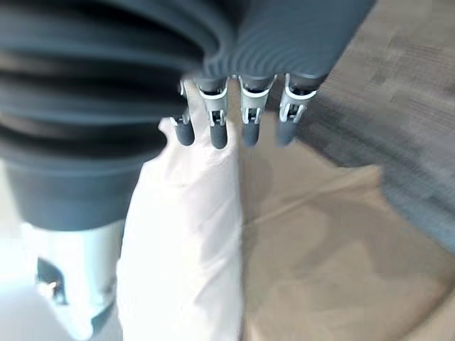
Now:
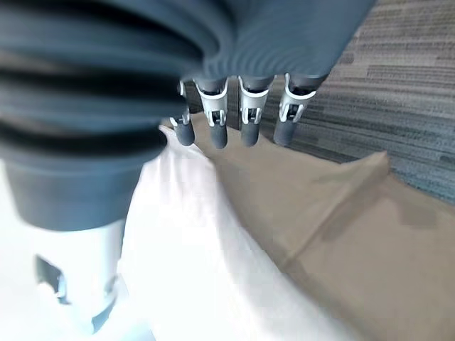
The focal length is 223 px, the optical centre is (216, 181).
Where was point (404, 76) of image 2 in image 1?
[424, 109]
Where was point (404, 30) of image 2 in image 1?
[440, 65]
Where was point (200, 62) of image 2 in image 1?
on the gripper
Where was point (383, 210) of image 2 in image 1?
[350, 206]
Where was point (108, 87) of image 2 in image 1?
on the gripper
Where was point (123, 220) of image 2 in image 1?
on the gripper
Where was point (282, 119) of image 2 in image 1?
on the gripper
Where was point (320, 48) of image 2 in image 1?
on the gripper
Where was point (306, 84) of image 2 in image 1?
on the gripper
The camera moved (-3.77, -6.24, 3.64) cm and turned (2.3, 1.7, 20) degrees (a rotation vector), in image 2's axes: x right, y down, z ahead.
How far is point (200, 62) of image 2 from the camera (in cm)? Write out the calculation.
Match in image 1: it moves with the camera, so can't triangulate
Estimated depth ≈ 6.5 cm
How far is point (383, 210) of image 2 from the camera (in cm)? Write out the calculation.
Match in image 1: (350, 206)
Lens distortion: small
With the camera's turn undone = (350, 206) rotated by (-2.3, -1.7, -20) degrees = (343, 169)
Disparity in y = 169 − 210 = -41 px
Pixels from centre = 169 − 181 = -12 px
Depth = (focal length × move down − pixels from centre × move ahead) ÷ disparity = (223 × (-6.24) − (-12) × 3.64) ÷ (-41) = (-1391.52 − (-43.68)) ÷ (-41) = -1347.84 ÷ (-41) = 32.9 cm
